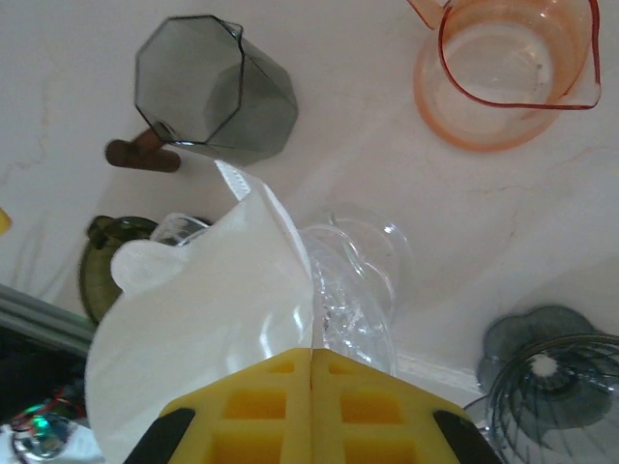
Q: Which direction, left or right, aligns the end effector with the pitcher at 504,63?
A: right
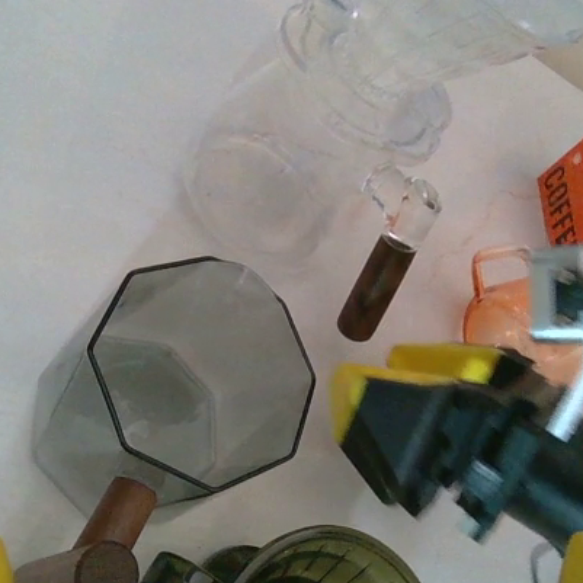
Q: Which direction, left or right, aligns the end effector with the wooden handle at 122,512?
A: left
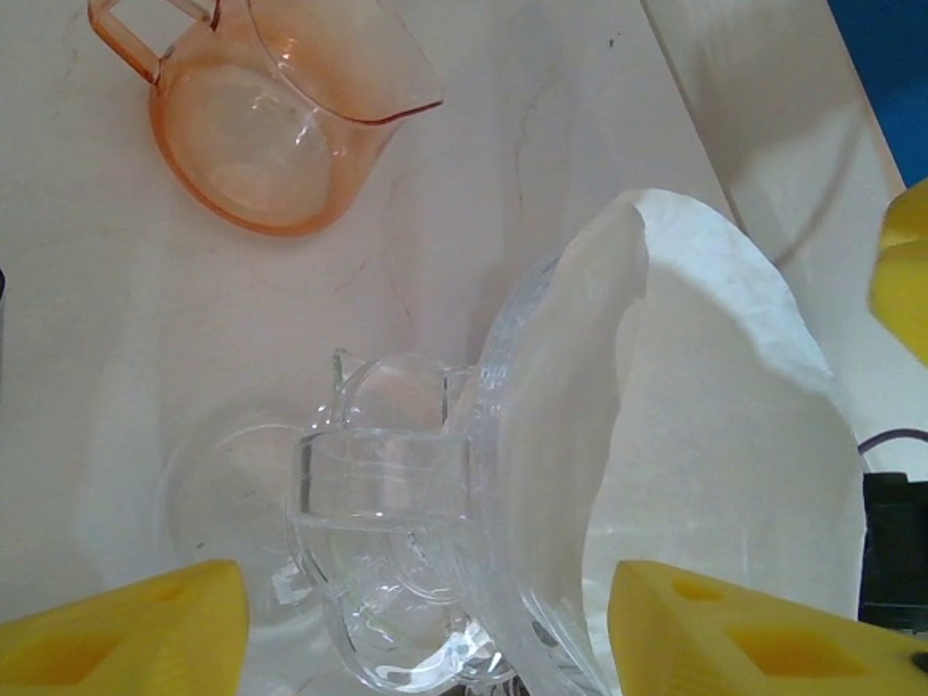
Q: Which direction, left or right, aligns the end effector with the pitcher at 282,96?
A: left
